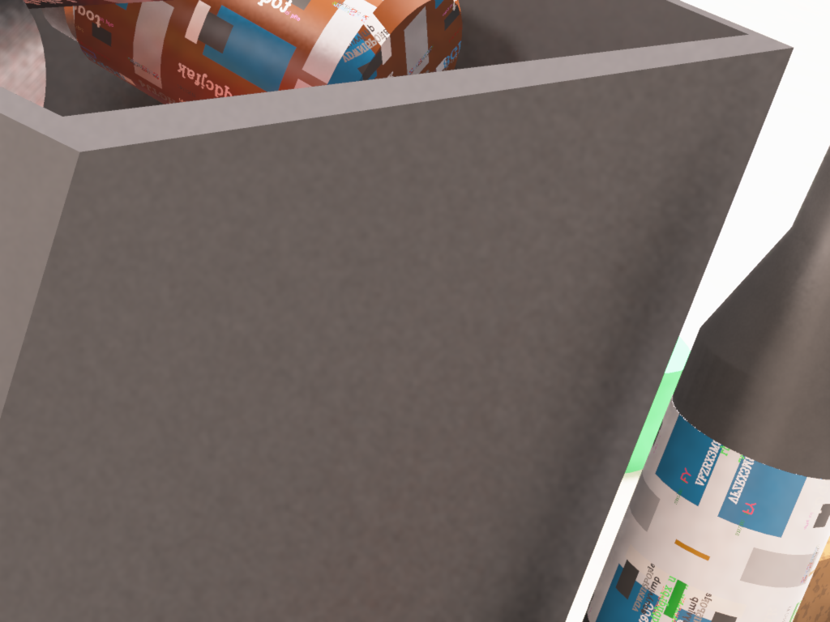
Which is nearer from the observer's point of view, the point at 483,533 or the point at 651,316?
the point at 483,533

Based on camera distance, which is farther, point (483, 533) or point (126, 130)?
point (483, 533)

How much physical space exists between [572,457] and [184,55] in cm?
17.0

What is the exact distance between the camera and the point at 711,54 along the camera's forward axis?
628 millimetres

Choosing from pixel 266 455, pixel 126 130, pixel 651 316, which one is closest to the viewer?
pixel 126 130

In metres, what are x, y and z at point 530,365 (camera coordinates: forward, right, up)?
(0.594, 0.031, -0.015)

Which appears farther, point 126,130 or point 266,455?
point 266,455

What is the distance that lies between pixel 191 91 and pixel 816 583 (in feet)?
0.972

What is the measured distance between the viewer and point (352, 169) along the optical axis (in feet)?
1.423

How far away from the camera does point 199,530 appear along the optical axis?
1.457 ft

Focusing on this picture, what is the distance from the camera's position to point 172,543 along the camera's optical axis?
0.435 m

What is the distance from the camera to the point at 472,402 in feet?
1.849

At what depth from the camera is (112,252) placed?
0.362 metres

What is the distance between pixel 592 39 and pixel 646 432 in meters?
0.269

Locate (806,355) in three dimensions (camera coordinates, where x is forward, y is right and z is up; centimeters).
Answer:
(63.9, 11.3, -1.3)

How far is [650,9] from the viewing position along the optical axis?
27.64 inches

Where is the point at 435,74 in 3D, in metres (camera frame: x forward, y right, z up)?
(0.479, 0.004, 0.051)

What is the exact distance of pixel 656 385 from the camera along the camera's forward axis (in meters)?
0.729

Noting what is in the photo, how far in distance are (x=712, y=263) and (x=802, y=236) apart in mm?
684

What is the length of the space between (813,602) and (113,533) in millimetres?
449

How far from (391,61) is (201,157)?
29.3 centimetres

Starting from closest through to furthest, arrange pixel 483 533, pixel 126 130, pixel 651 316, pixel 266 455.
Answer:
1. pixel 126 130
2. pixel 266 455
3. pixel 483 533
4. pixel 651 316

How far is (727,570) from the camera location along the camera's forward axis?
656 millimetres
